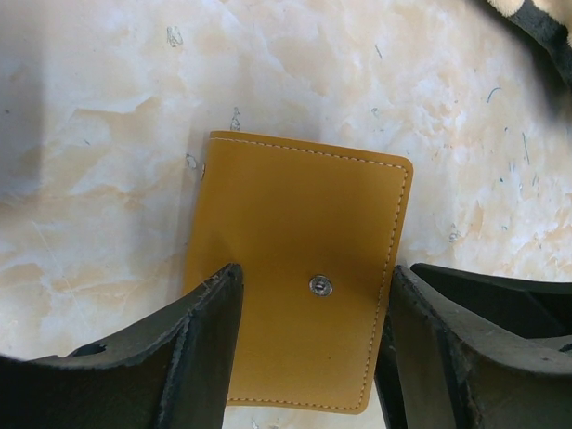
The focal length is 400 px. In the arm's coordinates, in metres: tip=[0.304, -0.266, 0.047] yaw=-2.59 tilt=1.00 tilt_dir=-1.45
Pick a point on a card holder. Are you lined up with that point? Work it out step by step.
Card holder: at (299, 233)
Where the gripper would land if it went straight down: (308, 273)
Offset right in the picture ≈ -0.004 m
Offset up in the picture ≈ 0.015 m
Picture right, in the arm's axes = (cos(yaw), sin(yaw)) = (cos(-2.59), sin(-2.59)) = (-0.852, -0.524)
Picture up, in the arm's axes = (-sin(yaw), cos(yaw)) = (0.524, -0.852)
Move = offset right * picture right + offset up * picture up = -0.004 * (-0.852, -0.524) + 0.015 * (0.524, -0.852) = (0.011, -0.011) m
Goal = tip + move = (0.304, -0.266) + (0.011, -0.011) = (0.315, -0.277) m
Length of the move = sqrt(0.011^2 + (-0.011)^2) = 0.016 m
Lined up (within 0.02 m)? 0.016 < 0.02, so yes
